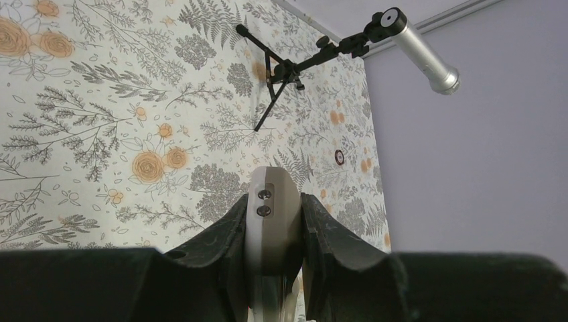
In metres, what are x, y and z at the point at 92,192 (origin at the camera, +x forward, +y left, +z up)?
(0.309, 0.209, -0.030)

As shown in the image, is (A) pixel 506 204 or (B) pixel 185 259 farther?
(A) pixel 506 204

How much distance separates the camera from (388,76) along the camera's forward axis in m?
0.926

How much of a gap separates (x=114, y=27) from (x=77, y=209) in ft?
0.736

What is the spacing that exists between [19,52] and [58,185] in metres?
0.135

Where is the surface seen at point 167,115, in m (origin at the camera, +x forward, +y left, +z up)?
(0.390, 0.160, 0.066)

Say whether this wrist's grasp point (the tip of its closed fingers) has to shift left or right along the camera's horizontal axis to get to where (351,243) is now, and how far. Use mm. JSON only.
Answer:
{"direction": "right", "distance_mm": 21}

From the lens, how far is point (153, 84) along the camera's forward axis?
38.1 centimetres

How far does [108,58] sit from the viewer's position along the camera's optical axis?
34.3 cm

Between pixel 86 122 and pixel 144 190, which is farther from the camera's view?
pixel 144 190

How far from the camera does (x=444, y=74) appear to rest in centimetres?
47.4

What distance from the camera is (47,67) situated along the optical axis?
0.295 m

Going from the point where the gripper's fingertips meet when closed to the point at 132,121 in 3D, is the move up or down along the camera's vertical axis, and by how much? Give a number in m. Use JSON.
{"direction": "up", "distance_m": 0.071}

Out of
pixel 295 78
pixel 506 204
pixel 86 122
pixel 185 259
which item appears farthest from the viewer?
pixel 506 204

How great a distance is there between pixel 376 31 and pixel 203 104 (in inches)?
10.72

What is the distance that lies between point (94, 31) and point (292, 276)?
0.378 meters

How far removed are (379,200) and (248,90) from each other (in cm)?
55.2

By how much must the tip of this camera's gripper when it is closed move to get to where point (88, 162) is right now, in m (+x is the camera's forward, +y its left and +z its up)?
(0.161, 0.212, 0.020)

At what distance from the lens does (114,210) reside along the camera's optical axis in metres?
0.322

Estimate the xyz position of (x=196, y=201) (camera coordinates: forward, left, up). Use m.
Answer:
(0.402, 0.124, -0.052)

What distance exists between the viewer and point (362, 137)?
33.33 inches

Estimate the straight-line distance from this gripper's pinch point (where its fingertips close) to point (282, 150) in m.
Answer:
0.416

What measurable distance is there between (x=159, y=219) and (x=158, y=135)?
10.8 centimetres

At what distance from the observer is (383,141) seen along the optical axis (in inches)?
36.61

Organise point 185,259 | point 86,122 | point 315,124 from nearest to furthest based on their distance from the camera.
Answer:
point 185,259 < point 86,122 < point 315,124

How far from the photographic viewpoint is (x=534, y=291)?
0.102ft
